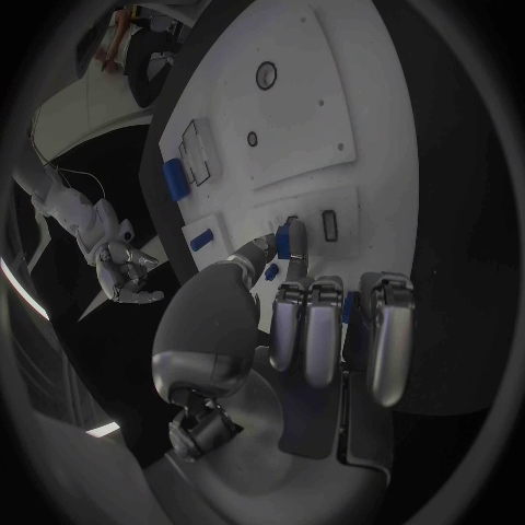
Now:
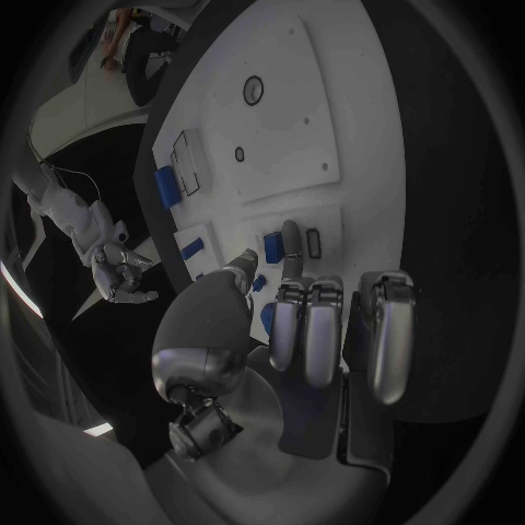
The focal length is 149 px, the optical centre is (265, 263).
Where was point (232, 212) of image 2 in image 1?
[243, 200]
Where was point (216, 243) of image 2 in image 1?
[226, 233]
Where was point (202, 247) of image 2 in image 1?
[212, 238]
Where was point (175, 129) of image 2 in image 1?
[183, 121]
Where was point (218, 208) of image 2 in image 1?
[228, 197]
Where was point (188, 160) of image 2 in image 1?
[198, 149]
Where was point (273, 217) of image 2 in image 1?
[288, 200]
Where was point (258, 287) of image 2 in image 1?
[271, 275]
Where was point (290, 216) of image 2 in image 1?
[305, 198]
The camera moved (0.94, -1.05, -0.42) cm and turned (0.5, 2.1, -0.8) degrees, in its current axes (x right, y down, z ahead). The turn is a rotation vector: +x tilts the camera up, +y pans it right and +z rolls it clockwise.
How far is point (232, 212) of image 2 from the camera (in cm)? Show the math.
Match in image 1: (243, 200)
Lens distortion: too large to triangulate
Depth by eye ≈ 18.5 cm
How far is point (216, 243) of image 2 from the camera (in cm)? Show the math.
Match in image 1: (226, 233)
Lens distortion: too large to triangulate
Depth by eye ≈ 22.9 cm
